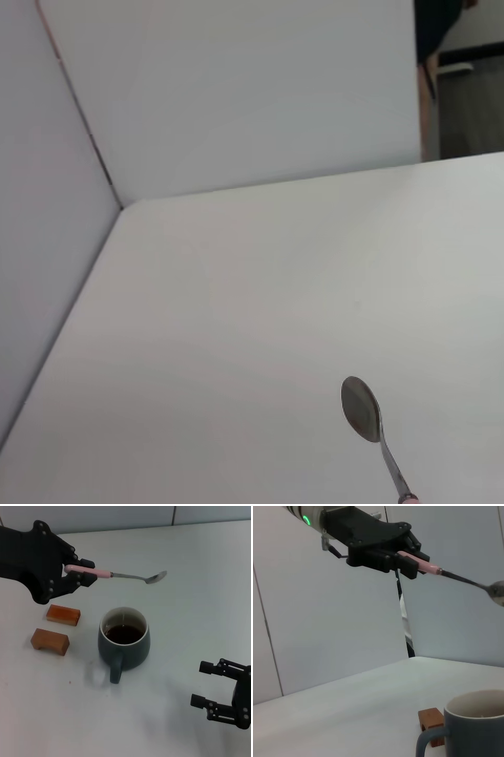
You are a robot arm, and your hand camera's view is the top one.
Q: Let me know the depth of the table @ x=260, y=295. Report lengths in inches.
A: Around 25.7 inches.
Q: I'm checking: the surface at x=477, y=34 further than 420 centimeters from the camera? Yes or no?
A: No.
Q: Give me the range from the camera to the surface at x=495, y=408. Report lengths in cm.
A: Around 47.9 centimeters.
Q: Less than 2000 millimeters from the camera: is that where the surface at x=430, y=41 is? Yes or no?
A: Yes.
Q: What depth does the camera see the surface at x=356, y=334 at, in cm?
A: Around 57.5 centimeters.
